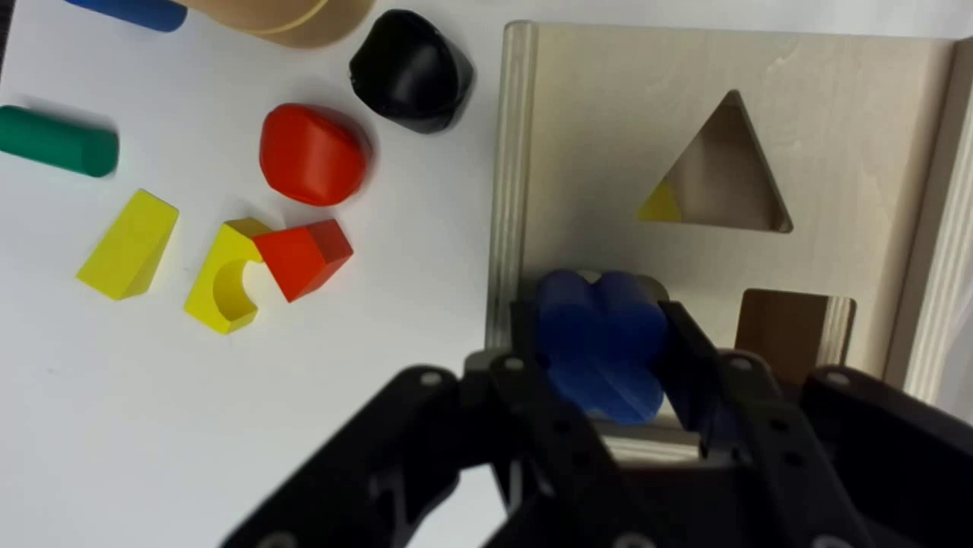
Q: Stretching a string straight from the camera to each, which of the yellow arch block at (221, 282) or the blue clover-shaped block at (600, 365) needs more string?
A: the yellow arch block
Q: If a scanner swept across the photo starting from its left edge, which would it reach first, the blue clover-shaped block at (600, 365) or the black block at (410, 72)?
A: the black block
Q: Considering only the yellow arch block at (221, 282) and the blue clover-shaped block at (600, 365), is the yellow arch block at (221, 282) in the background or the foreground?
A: the background
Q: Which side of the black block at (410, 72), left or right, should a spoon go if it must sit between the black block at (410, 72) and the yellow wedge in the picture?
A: left
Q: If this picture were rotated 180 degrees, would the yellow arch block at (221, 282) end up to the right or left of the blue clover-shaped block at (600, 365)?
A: right
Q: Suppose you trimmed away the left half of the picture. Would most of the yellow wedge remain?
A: no
